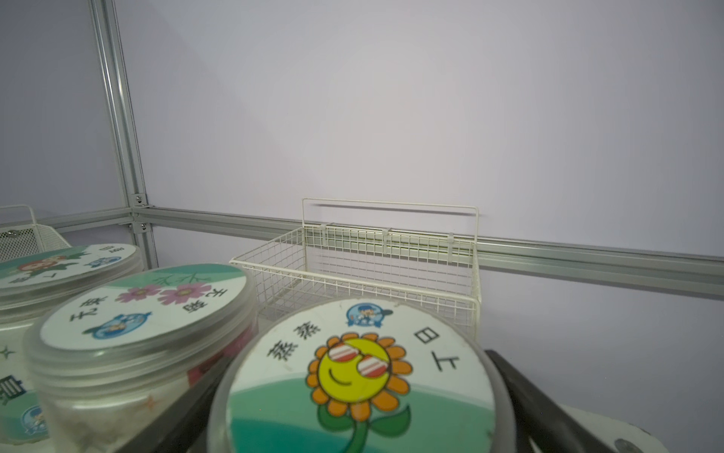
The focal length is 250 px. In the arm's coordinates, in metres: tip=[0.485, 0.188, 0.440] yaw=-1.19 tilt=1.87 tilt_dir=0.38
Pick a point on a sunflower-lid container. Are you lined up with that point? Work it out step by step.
Sunflower-lid container: at (360, 376)
Going straight down, the gripper lands at: (359, 366)
Offset right in the image ≈ 0.000 m
Offset up in the image ≈ -0.025 m
Image right, in the arm's axes = (cos(yaw), sin(yaw)) = (cos(-1.19), sin(-1.19)) = (0.372, -0.928)
Image up, in the arm's axes = (-sin(yaw), cos(yaw)) = (0.928, 0.372)
Move = offset right · image right + offset up · image up = 0.000 · (0.372, -0.928) + (-0.025) · (0.928, 0.372) = (-0.023, -0.009) m
New position = tip + move = (0.485, 0.188) + (-0.023, -0.009) = (0.462, 0.179) m
Distance to move = √((-0.023)² + (-0.009)²) = 0.025 m
Lined up (within 0.02 m)? 0.025 ≥ 0.02, so no
